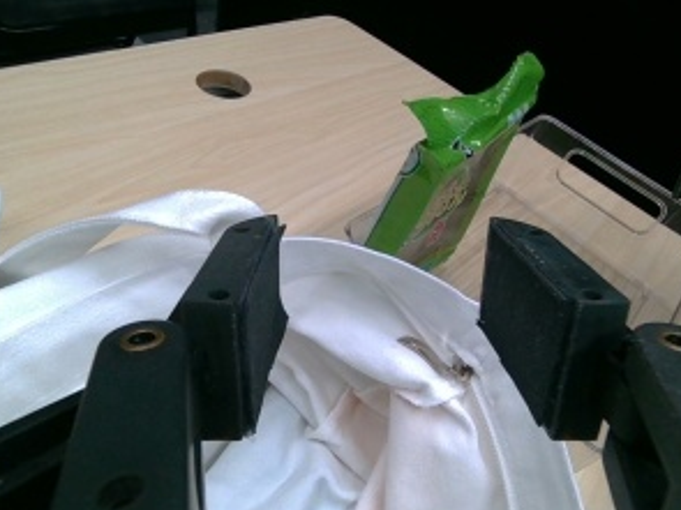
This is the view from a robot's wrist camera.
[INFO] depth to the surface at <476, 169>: 25.4 cm.
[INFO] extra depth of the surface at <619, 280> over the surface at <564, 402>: 32.2 cm.
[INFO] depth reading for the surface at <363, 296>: 22.3 cm.
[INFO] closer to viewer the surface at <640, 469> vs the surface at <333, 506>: The surface at <640, 469>.
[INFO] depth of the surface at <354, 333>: 22.0 cm.
